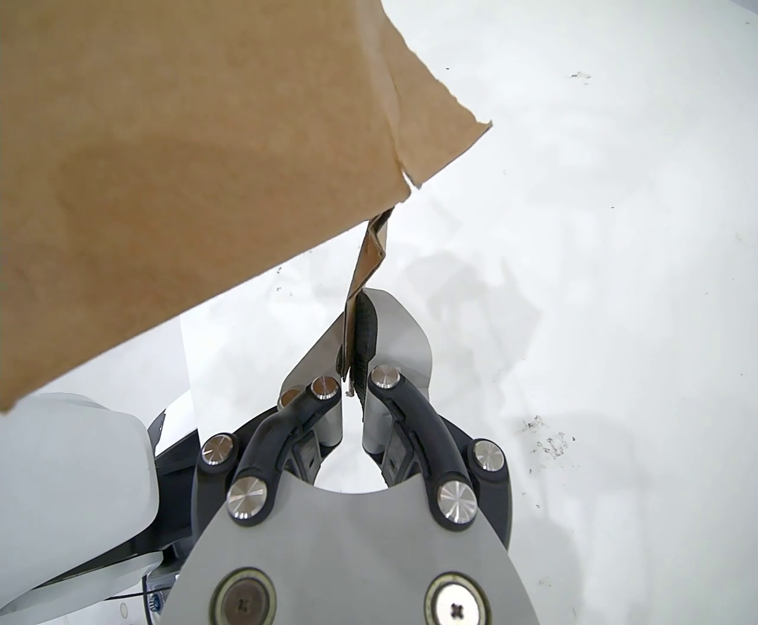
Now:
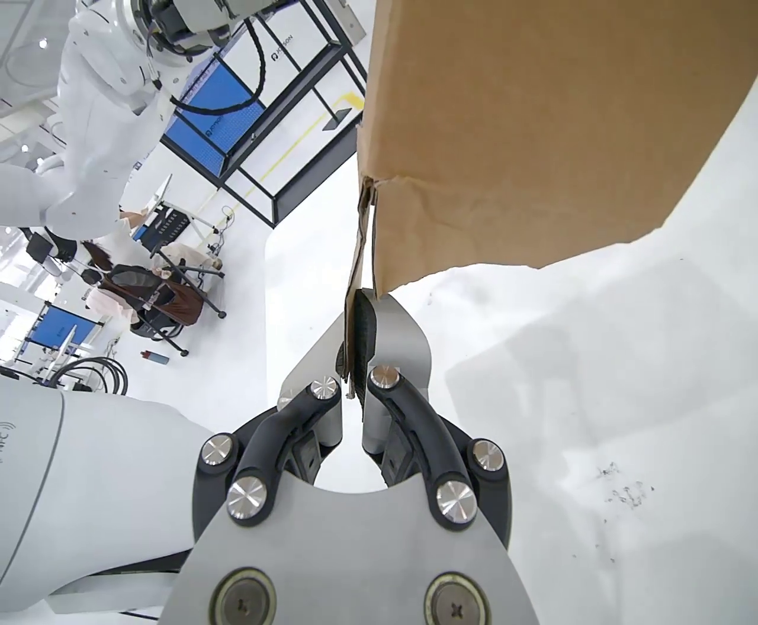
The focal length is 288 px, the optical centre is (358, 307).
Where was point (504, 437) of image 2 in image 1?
[438, 399]
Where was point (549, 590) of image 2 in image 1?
hidden
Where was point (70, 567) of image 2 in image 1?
[3, 589]
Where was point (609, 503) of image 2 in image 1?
[534, 454]
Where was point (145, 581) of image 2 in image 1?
[89, 581]
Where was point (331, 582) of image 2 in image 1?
on the gripper
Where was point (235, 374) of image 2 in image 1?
[159, 335]
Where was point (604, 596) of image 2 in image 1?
[531, 537]
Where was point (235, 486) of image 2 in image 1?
on the gripper
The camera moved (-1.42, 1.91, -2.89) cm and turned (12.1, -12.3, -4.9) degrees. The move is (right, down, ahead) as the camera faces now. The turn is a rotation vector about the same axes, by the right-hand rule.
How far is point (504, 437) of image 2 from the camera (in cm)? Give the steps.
Match in image 1: (438, 399)
Lens distortion: small
Without the rotation = (438, 399) rotated by (-12.1, 12.3, 4.9) degrees = (510, 496)
Shift in y = 496 - 437 = 59 px
Pixels from centre = 496 - 307 = 189 px
Depth = (focal length * move down - pixels from centre * move ahead) / shift = (288 * 1.91 - 189 * (-2.89)) / 59 = (550.08 - (-546.21)) / 59 = 1096.29 / 59 = 18.6 cm
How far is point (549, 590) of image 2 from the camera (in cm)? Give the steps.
Match in image 1: hidden, so can't triangulate
Estimated depth ≈ 14.4 cm
